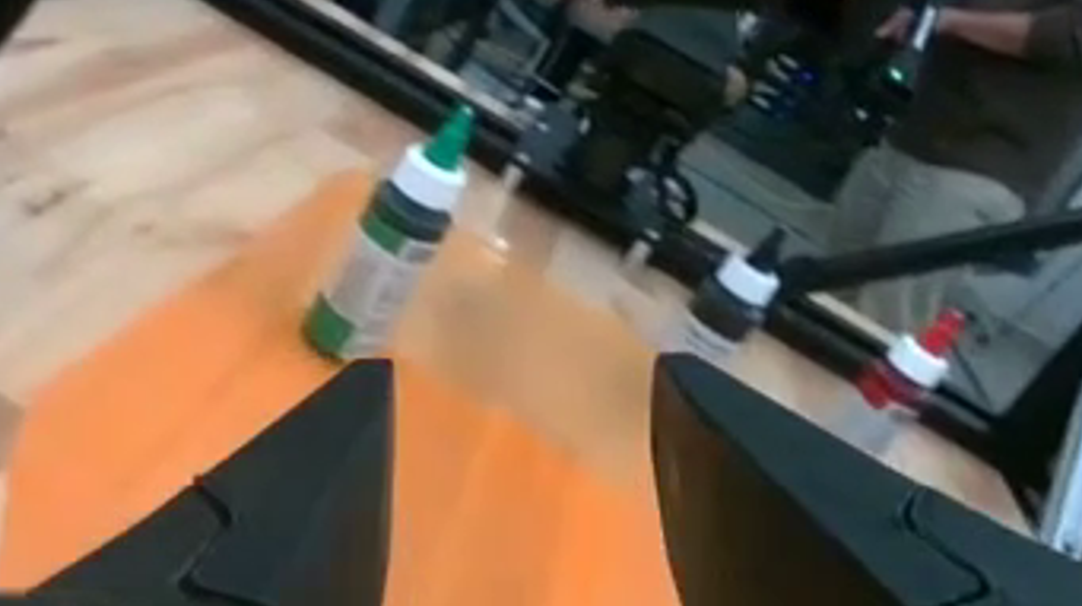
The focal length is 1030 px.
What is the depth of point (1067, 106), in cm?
209.3
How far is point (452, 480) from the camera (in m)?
0.426
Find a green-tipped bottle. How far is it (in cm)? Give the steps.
Position in the image: (407, 220)
Edge pixels: (330, 358), (468, 112)
Size in the image = √((468 − 330)² + (358 − 112)²) = 282 px
True size ≈ 12.3 cm
Depth = focal length × true size ÷ size in the image = 1030 × 12.3 ÷ 282 = 44.9 cm
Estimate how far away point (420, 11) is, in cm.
234.7
